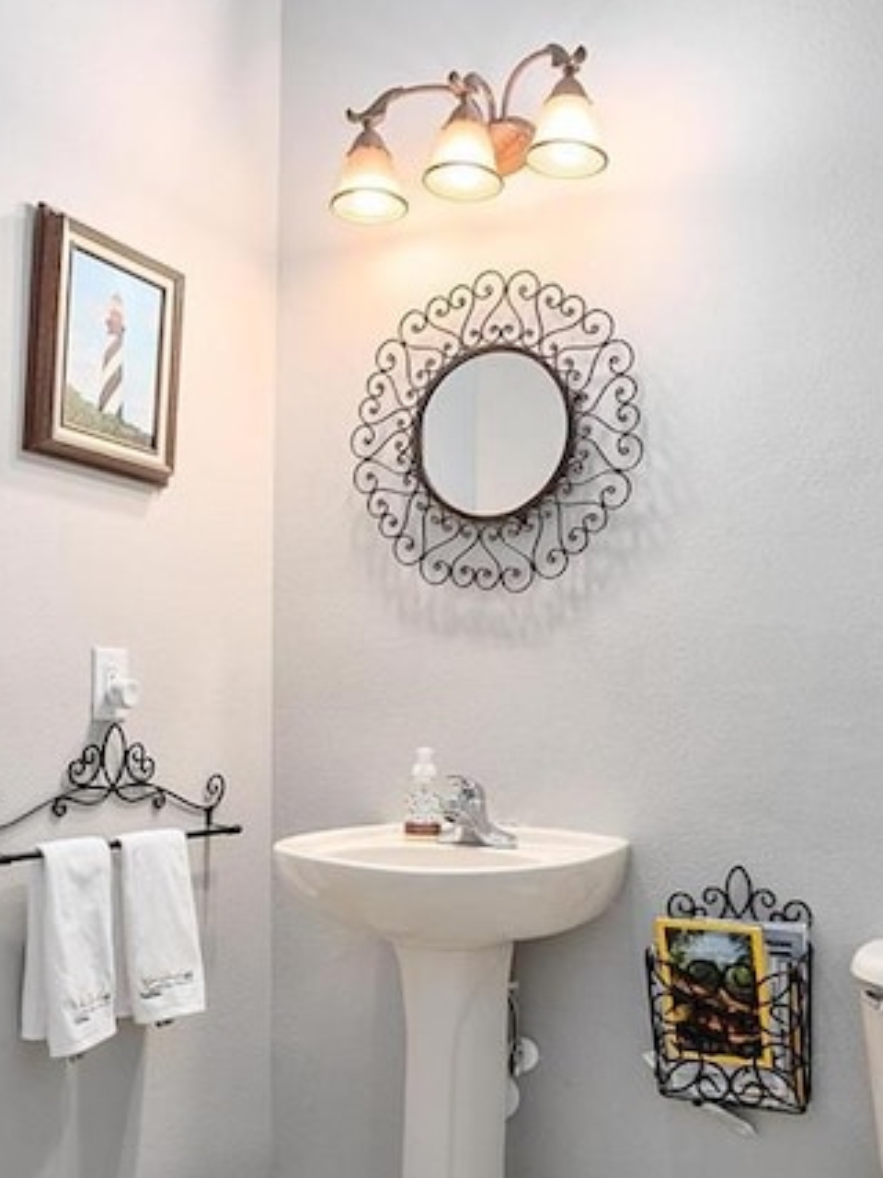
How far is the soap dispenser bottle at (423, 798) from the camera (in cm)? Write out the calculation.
Edges: (427, 748), (422, 838)
True size ≈ 16.5 cm
Apparent size = √((427 − 422)² + (838 − 748)²) = 90 px
Focal length ≈ 1250 px
Depth = focal length × true size / apparent size = 1250 × 16.5 / 90 = 229.2 cm
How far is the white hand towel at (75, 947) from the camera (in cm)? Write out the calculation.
Edges: (70, 838), (68, 1060)
True size ≈ 34.2 cm
Apparent size = √((70 − 68)² + (1060 − 838)²) = 222 px
Depth = focal length × true size / apparent size = 1250 × 34.2 / 222 = 192.6 cm
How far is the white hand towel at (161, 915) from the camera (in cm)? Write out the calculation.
Edges: (149, 830), (169, 1024)
True size ≈ 32.6 cm
Apparent size = √((169 − 149)² + (1024 − 830)²) = 195 px
Depth = focal length × true size / apparent size = 1250 × 32.6 / 195 = 209.0 cm
